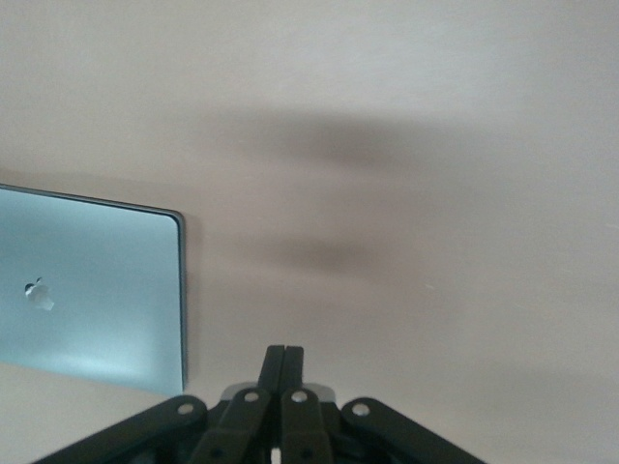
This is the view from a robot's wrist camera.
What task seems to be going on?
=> No clear task is under way, as the gripper is just over a table with a laptop on it and isn't holding anything.
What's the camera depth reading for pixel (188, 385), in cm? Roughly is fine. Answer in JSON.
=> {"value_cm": 40}
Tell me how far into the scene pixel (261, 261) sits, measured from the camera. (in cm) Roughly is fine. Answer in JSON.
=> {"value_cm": 34}
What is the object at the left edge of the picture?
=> It is a closed laptop, only partly in view.
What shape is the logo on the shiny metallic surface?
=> An apple with a bite missing
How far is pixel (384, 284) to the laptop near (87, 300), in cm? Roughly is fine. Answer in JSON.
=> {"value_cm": 29}
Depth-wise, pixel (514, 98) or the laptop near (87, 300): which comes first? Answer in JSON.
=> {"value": "pixel (514, 98)"}
